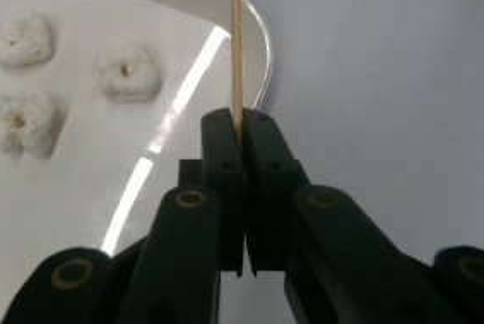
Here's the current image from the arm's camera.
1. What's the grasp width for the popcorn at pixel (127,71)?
About 0.8 inches
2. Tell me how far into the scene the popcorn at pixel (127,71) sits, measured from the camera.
About 5.5 inches
